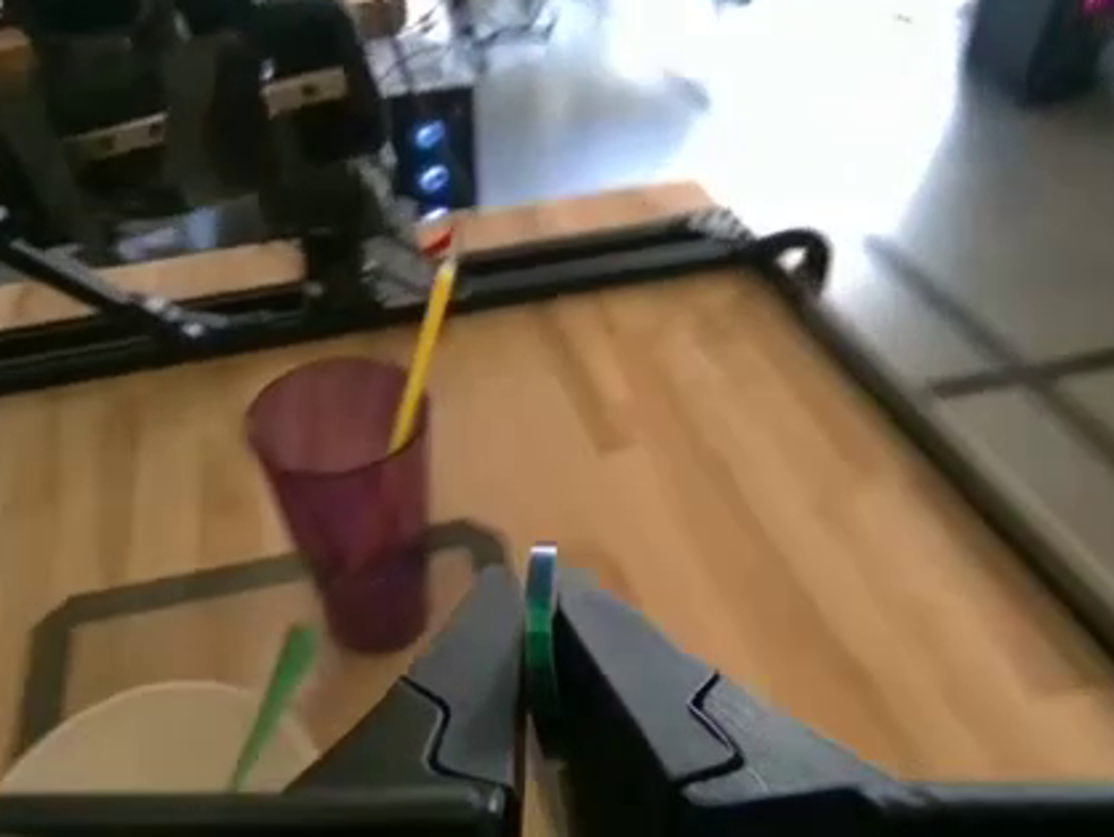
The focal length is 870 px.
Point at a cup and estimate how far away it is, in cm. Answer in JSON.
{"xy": [350, 486], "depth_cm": 39.4}
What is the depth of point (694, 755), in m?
0.063
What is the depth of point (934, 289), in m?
2.186
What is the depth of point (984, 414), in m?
1.833
